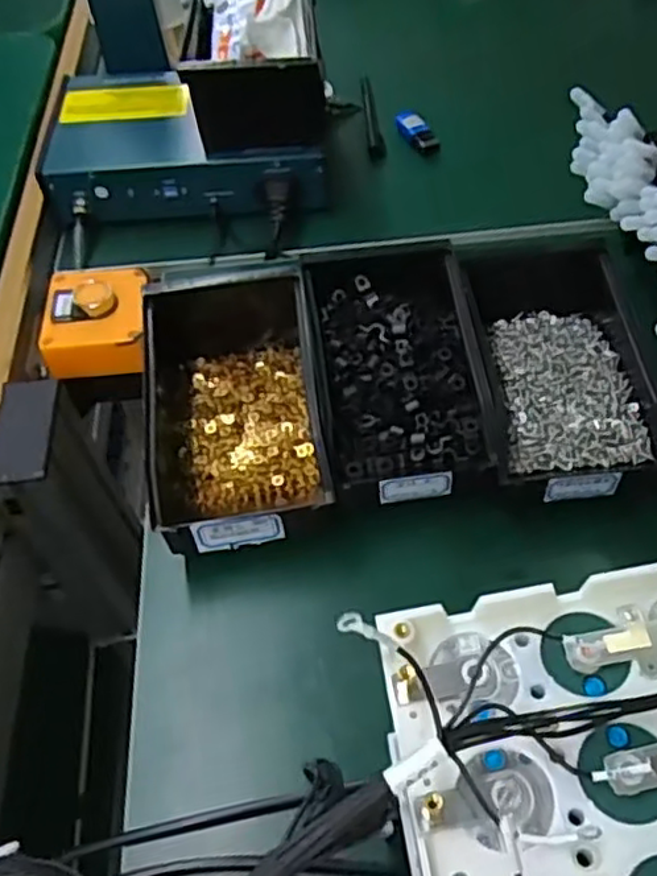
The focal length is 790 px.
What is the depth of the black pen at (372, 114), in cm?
76.7
